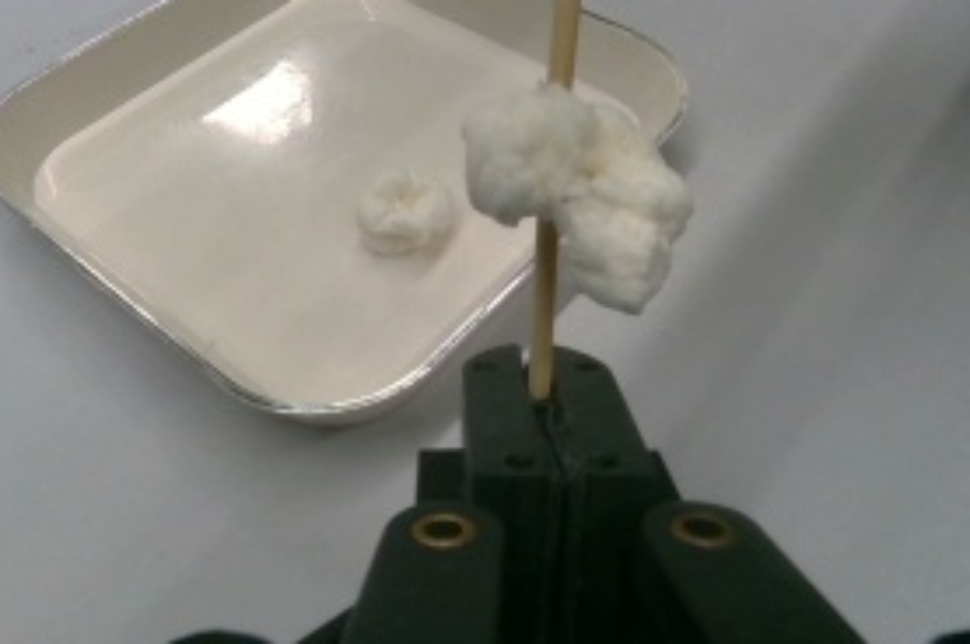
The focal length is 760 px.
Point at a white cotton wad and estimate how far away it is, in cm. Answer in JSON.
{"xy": [407, 211], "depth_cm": 18.5}
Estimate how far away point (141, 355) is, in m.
0.18
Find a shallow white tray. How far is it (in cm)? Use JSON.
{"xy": [187, 152], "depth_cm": 21.7}
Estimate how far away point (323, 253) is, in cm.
19.3
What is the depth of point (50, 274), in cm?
19.6
